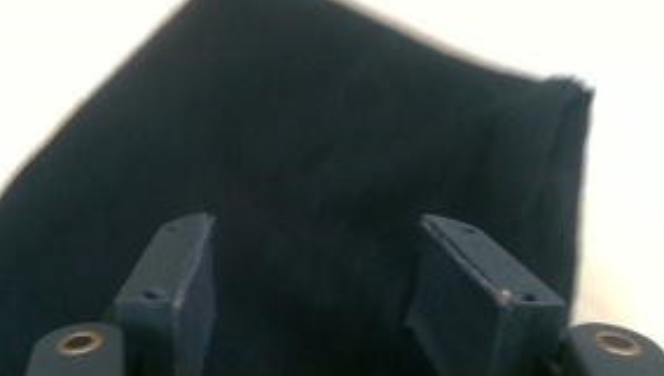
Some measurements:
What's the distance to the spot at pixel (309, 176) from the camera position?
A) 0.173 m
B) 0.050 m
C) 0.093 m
A
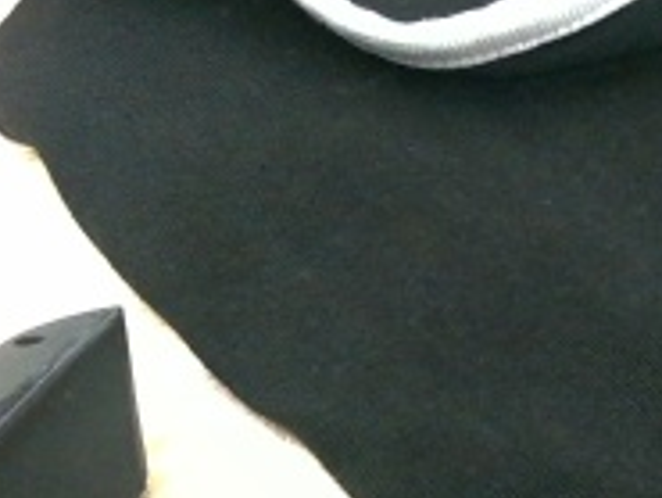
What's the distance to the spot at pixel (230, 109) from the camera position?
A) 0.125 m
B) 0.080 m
A
